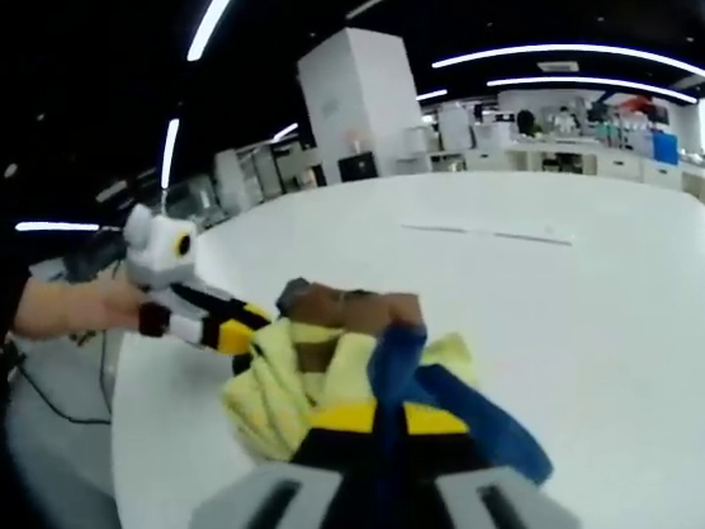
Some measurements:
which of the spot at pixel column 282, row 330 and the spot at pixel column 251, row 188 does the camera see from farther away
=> The spot at pixel column 251, row 188.
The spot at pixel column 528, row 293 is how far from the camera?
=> 0.215 m.
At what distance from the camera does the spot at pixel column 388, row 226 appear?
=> 0.502 m.
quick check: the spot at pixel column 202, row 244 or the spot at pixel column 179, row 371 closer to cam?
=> The spot at pixel column 179, row 371.
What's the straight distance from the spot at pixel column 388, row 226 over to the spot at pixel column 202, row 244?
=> 0.991 m.
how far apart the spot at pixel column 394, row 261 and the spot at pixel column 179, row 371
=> 0.321 m.
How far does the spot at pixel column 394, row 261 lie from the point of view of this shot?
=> 0.357 m.
